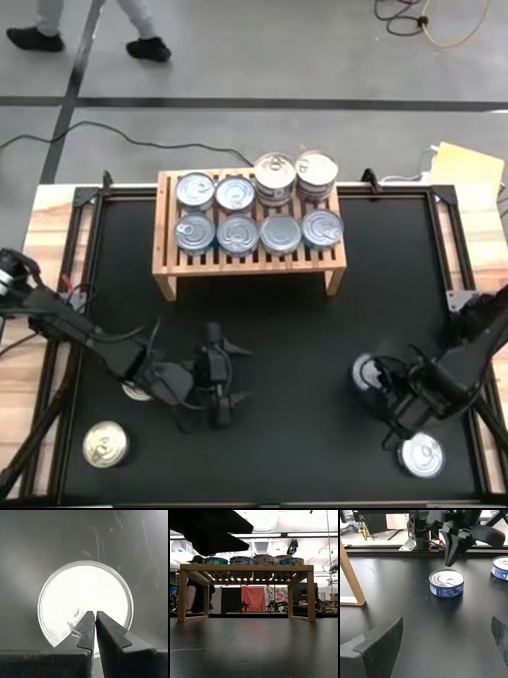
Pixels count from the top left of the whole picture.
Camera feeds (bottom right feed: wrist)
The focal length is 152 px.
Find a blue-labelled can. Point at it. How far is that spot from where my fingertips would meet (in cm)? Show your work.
Where the fingertips would meet: at (448, 622), depth ≈ 11.0 cm
Blue-labelled can: at (446, 584), depth ≈ 34.4 cm
Ahead = object depth - fingertip depth = 34.4 - 11.0 = 23.4 cm
Right of the fingertips ≈ 1.8 cm
Down from the fingertips ≈ -4.5 cm
Straight-line distance = √(ahead² + right² + down²) = √(23.4² + 1.8² + (-4.5)²) = 23.9 cm
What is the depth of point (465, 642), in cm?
26.1
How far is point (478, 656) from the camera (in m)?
0.24
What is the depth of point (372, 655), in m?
0.06
